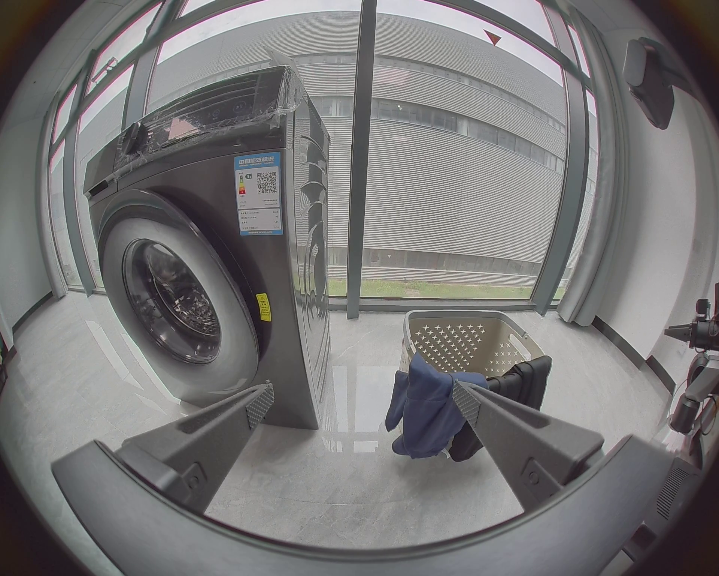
farther object (the spot at pixel x=398, y=430 | the spot at pixel x=368, y=287): the spot at pixel x=368, y=287
camera depth of the spot at pixel x=288, y=261: 0.271m
the spot at pixel x=343, y=317 z-depth: 1.108m
